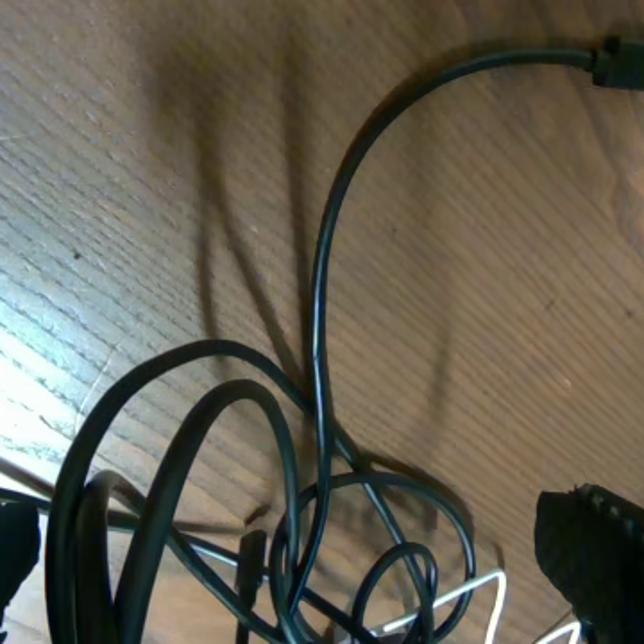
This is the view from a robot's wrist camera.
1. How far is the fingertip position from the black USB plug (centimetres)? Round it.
19
